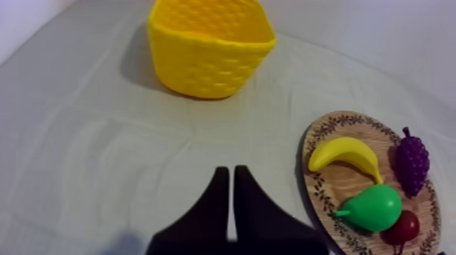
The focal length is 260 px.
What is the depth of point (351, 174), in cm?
38.6
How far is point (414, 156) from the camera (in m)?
0.39
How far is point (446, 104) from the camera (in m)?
0.71
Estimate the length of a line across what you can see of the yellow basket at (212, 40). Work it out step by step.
Actual size ≈ 17.3 cm
Edge pixels: (151, 49), (271, 49)
Size in pixels = 271 - 151 = 120 px
